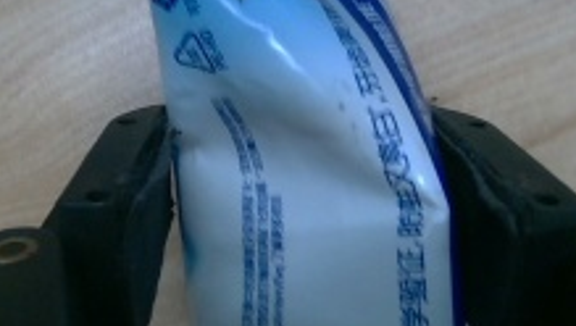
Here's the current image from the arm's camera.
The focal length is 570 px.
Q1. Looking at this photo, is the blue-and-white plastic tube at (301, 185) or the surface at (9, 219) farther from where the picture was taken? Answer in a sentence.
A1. The surface at (9, 219) is more distant.

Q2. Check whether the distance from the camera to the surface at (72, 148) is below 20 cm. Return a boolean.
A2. True

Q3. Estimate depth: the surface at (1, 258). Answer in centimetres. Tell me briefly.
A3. Close to 6.6 cm.

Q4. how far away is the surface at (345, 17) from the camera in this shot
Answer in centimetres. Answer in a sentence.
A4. That's 8.1 cm.

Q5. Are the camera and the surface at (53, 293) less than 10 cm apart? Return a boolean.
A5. True

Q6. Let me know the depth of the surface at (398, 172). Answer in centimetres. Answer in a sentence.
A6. It's 8.0 cm away.

